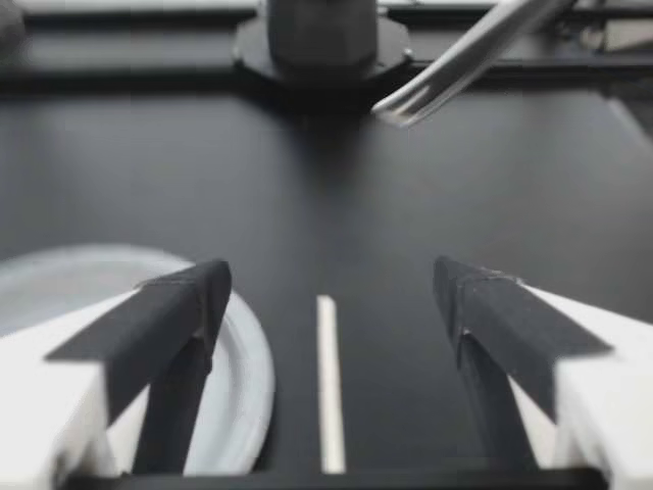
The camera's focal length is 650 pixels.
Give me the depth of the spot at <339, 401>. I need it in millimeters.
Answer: The depth is 403 millimeters.
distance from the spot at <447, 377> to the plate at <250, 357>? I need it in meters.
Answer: The distance is about 0.126 meters.
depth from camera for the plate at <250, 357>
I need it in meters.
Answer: 0.413 meters, roughly.
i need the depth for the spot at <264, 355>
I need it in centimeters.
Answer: About 41.2 centimeters from the camera.
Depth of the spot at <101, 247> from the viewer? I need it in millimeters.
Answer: The camera is 517 millimeters from the spot at <101, 247>.
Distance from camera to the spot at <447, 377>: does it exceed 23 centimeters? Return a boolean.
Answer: True
